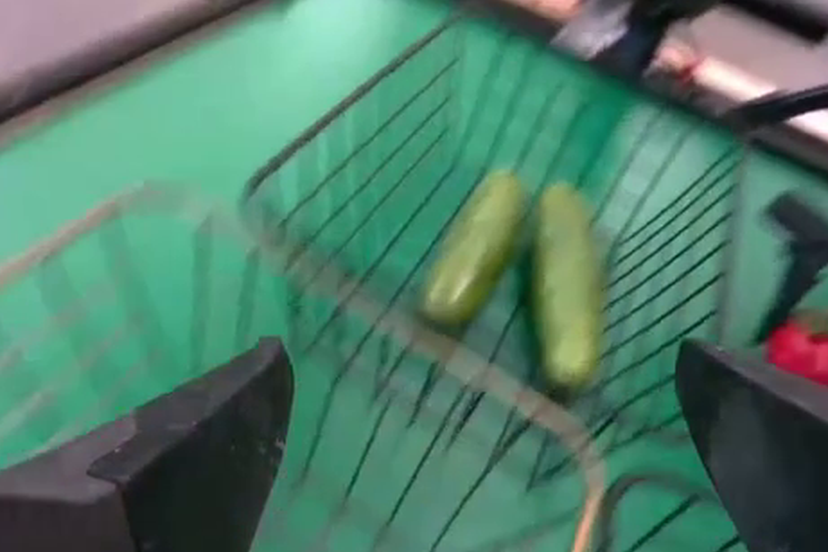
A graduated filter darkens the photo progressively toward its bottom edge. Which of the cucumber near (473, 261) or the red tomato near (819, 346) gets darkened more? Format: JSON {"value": "the red tomato"}
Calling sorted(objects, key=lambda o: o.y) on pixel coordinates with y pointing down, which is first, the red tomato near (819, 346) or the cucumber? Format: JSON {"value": "the cucumber"}
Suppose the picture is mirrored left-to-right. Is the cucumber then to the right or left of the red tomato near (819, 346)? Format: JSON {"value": "right"}
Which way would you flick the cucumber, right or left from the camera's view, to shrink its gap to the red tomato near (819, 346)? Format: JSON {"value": "right"}
